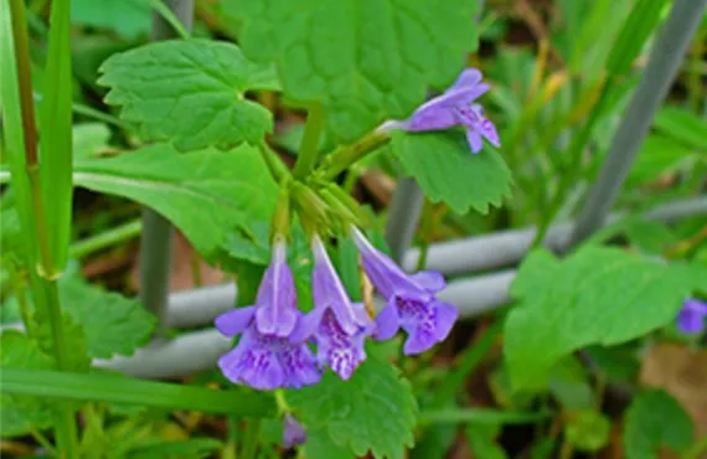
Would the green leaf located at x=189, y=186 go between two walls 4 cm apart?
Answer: yes
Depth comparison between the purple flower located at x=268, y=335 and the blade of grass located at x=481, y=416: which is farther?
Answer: blade of grass
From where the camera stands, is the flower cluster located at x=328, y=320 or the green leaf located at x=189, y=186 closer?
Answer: flower cluster
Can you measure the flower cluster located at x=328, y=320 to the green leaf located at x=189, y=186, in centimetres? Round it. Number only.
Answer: 6
